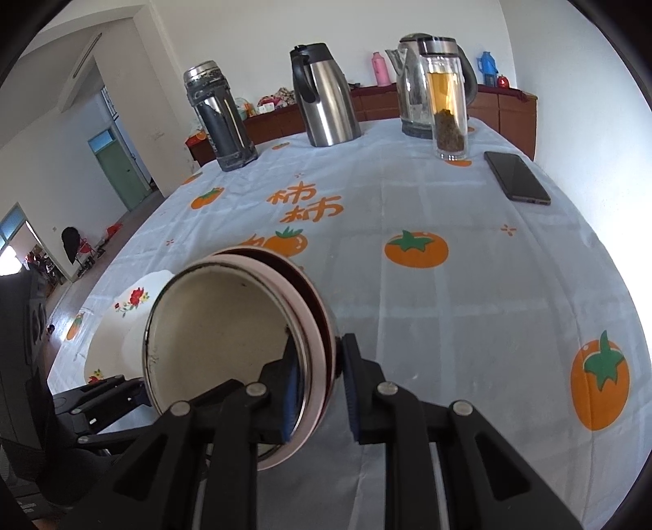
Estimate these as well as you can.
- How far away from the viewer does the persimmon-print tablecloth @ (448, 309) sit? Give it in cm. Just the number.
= 17.7
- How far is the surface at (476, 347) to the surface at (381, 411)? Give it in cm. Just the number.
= 12.1
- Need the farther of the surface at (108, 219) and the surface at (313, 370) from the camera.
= surface at (108, 219)
